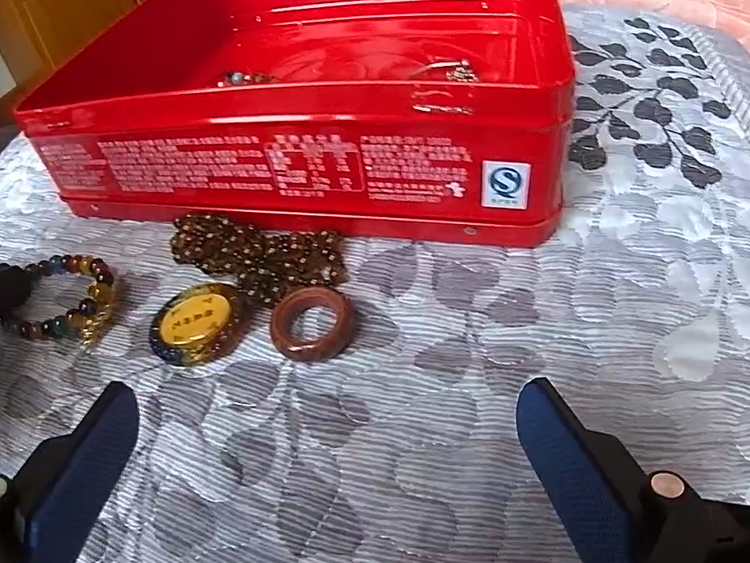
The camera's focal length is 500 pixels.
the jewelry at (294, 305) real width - 2.9 centimeters.
